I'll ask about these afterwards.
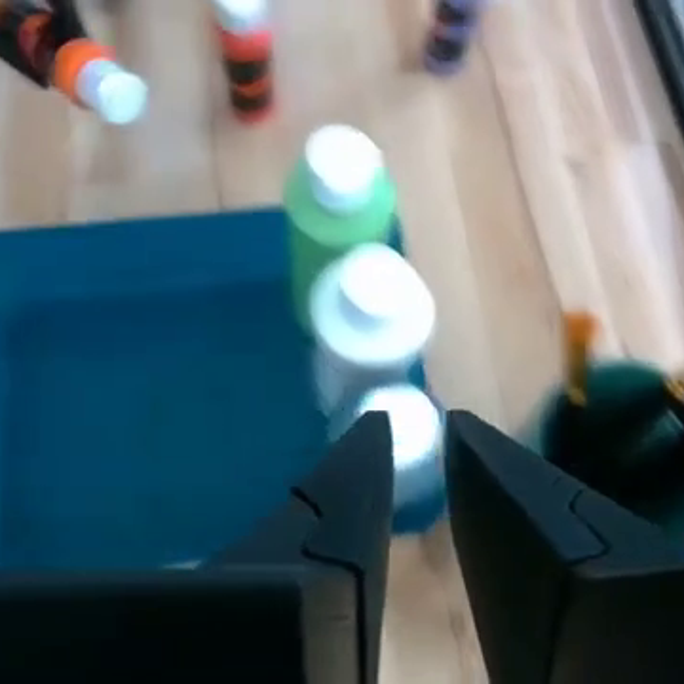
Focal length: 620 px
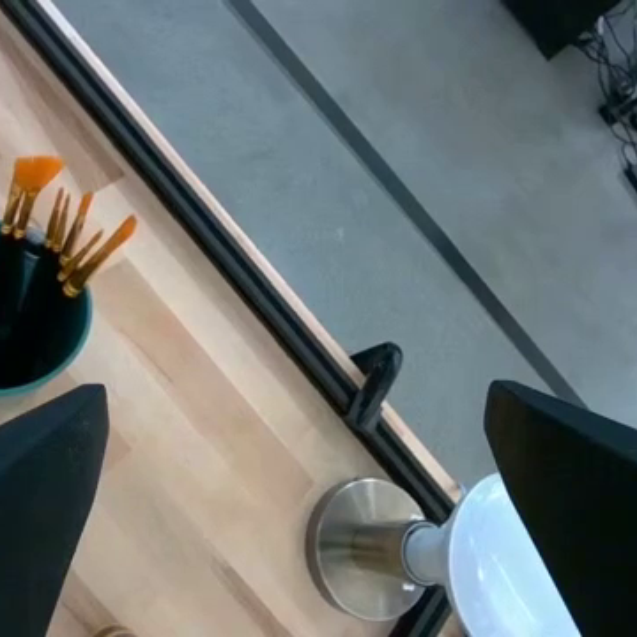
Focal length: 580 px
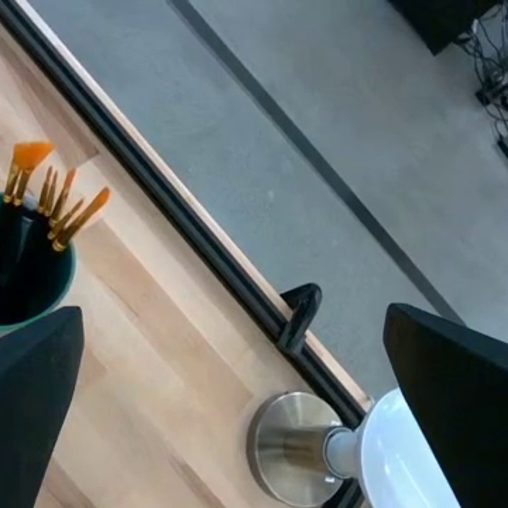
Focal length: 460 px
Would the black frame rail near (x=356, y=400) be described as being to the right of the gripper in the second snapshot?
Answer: Yes
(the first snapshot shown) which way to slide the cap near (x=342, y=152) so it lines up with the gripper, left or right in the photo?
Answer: Right
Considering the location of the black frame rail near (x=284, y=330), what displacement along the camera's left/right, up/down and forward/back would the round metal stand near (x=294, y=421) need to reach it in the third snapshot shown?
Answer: 0.5 cm to the left, 8.0 cm up, 2.8 cm forward
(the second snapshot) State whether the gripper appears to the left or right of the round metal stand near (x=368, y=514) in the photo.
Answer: Left
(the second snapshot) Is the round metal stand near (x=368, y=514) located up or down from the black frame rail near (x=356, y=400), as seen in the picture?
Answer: Down
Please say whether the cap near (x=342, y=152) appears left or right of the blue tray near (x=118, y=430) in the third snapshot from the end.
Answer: Right
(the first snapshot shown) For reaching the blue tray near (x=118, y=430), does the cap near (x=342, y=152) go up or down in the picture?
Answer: Down
